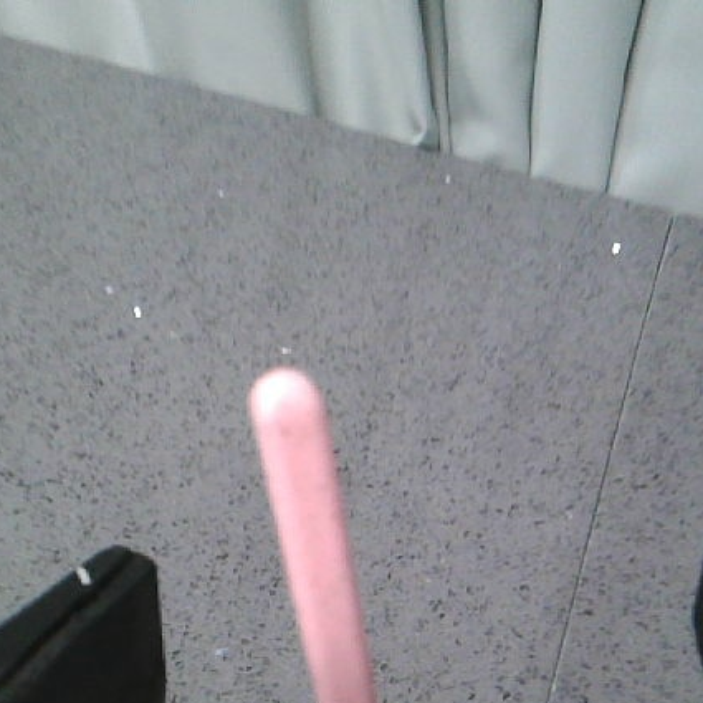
on the wrist cam picture how far up or down is the pale pink chopstick at x=286, y=406 from where the fingers aim
No need to be exact. Use a full sentence.
=> In the tool frame, the up-or-down offset from the tool line to the pale pink chopstick at x=286, y=406 is 4 cm up.
